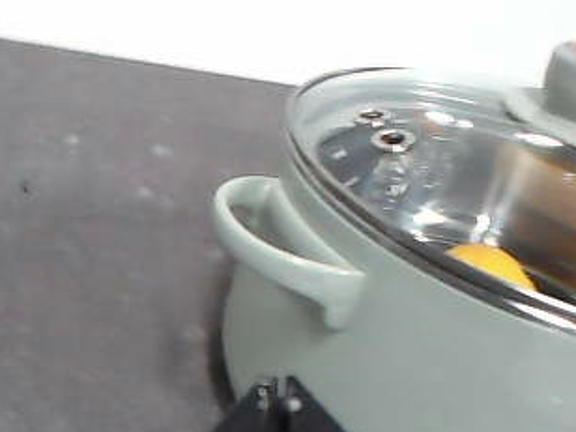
How far away from the viewer does point (257,30) sit? The estimated depth of point (257,30) from the camera is 84.1 cm.
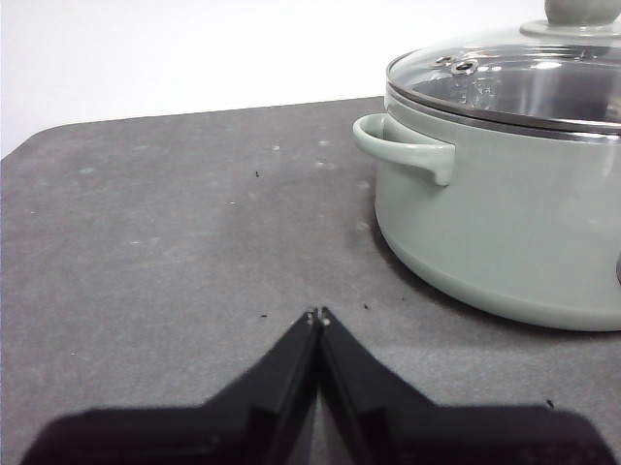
How far away from the viewer does point (23,153) sit? The estimated depth of point (23,153) from the camera is 63.1 cm.
